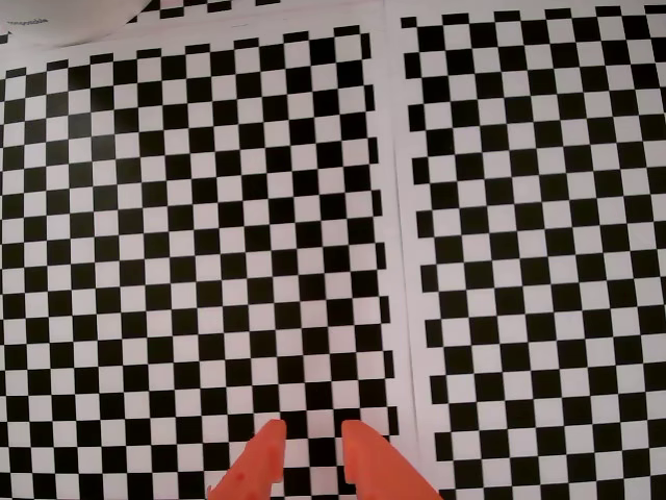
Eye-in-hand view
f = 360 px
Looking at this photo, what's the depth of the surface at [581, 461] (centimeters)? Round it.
The surface at [581, 461] sits about 11 centimeters away.
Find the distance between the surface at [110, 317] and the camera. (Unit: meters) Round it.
Close to 0.11 meters.
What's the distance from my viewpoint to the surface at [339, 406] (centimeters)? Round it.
About 11 centimeters from the camera.
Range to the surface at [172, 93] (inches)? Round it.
Maybe 4 inches.
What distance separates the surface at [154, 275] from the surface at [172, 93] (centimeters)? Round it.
Looks like 6 centimeters.
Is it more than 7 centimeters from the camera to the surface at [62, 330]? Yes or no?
Yes
